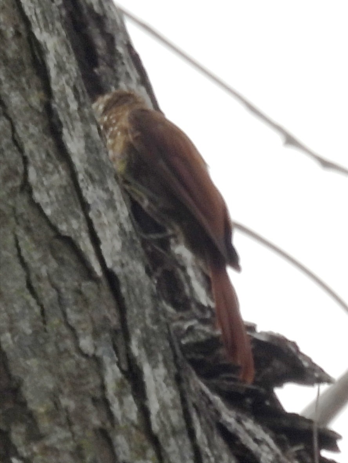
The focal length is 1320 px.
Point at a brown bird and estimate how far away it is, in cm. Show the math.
Position in the image: (177, 199)
Edges: (119, 90), (253, 375)
Size in the image = sqrt((253 - 119)^2 + (375 - 90)^2) = 315 px
Real size: about 17.8 cm
Depth = focal length * real size / size in the image = 1320 * 17.8 / 315 = 74.6 cm
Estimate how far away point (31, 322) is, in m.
0.46
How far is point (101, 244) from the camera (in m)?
0.48
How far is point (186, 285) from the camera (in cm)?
64.1
